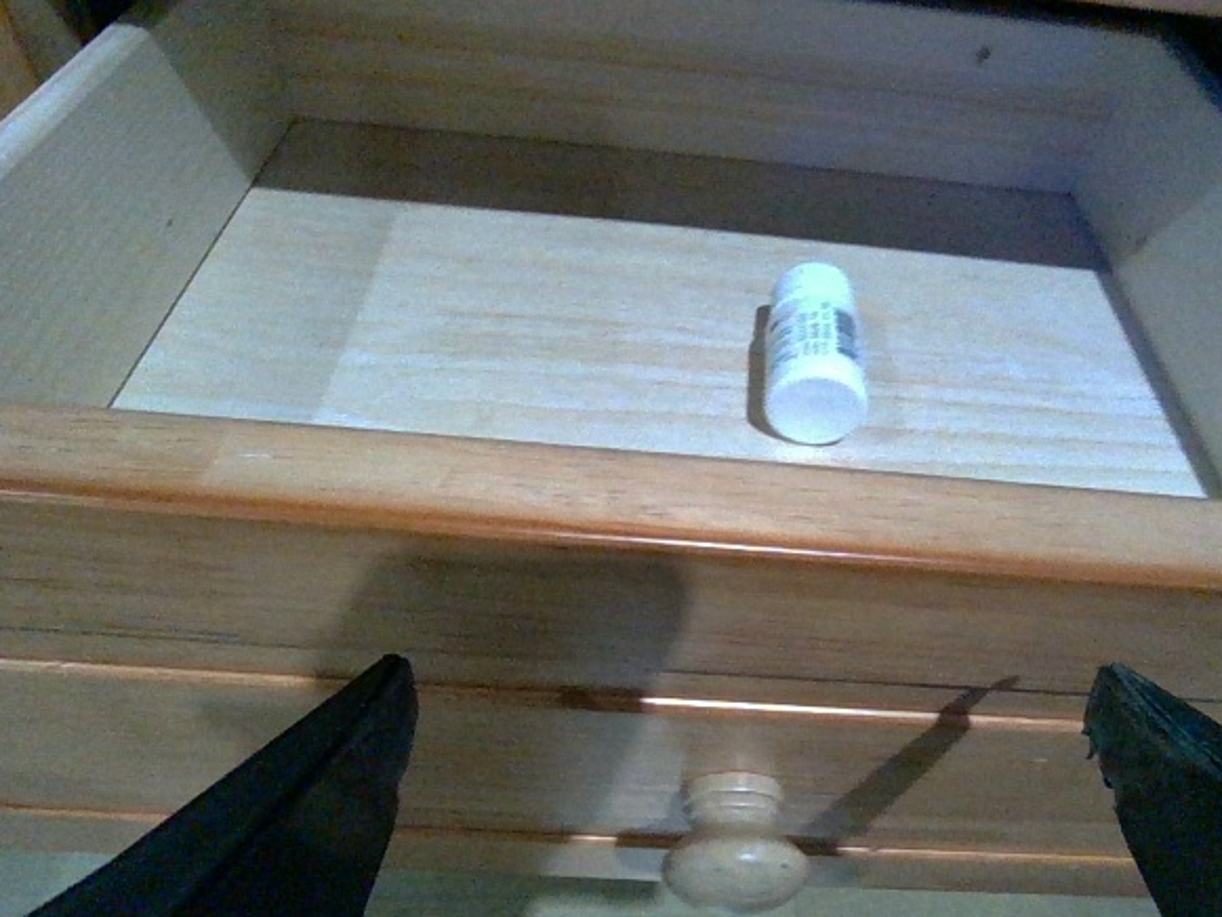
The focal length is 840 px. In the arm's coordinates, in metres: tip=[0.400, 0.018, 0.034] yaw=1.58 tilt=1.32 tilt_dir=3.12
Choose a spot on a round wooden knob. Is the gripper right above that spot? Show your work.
Round wooden knob: at (737, 838)
Going straight down, the gripper lands at: (687, 874)
Offset right in the picture ≈ 0.008 m
Offset up in the picture ≈ 0.005 m
Picture right, in the arm's axes = (cos(yaw), sin(yaw)) = (cos(1.58), sin(1.58)) = (-0.009, 1.000)
Picture up, in the arm's axes = (-sin(yaw), cos(yaw)) = (-1.000, -0.009)
Move = offset right × picture right + offset up × picture up = 0.008 × (-0.009, 1.000) + 0.005 × (-1.000, -0.009) = (-0.005, 0.008) m
New position = tip + move = (0.400, 0.018) + (-0.005, 0.008) = (0.395, 0.026) m
Length of the move = √((-0.005)² + 0.008²) = 0.009 m
Lined up (within 0.02 m)? 0.009 < 0.02, so yes
